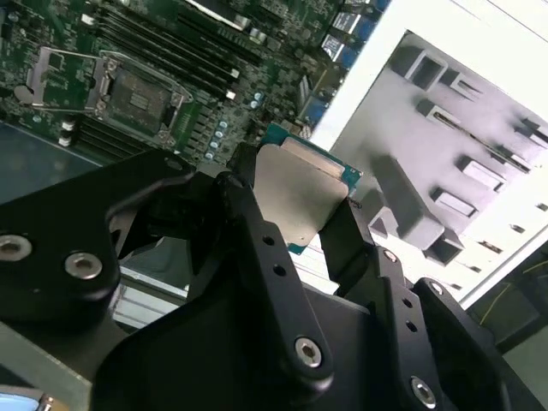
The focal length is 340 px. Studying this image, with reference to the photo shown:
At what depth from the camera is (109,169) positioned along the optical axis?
0.087 meters

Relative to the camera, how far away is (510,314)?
65.06 inches

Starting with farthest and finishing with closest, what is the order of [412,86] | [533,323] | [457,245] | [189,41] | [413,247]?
[533,323] → [413,247] → [457,245] → [412,86] → [189,41]

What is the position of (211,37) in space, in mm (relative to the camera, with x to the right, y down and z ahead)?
(-60, -164, 332)

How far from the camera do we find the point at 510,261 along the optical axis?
480mm

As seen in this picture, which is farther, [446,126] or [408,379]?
[446,126]

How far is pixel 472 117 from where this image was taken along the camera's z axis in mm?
375

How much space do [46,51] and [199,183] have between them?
11.11 inches

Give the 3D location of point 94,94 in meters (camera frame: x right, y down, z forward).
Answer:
(-0.189, -0.116, 0.356)

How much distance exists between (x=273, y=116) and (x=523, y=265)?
62.35 inches

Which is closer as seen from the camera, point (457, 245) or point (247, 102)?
point (247, 102)

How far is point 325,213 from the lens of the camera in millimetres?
149

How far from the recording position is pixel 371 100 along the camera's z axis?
37.1 cm

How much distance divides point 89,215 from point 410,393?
0.074 metres

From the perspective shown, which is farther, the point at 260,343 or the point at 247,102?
the point at 247,102

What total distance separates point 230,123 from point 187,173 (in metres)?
0.285

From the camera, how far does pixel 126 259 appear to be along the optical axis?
9.5 cm

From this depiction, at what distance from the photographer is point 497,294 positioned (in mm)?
1577

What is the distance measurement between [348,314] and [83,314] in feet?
0.198

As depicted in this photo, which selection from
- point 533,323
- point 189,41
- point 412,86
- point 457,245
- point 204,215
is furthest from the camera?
point 533,323

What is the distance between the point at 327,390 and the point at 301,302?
17 mm

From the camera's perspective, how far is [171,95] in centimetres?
36.0

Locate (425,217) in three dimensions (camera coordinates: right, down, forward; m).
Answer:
(0.128, 0.012, 0.283)
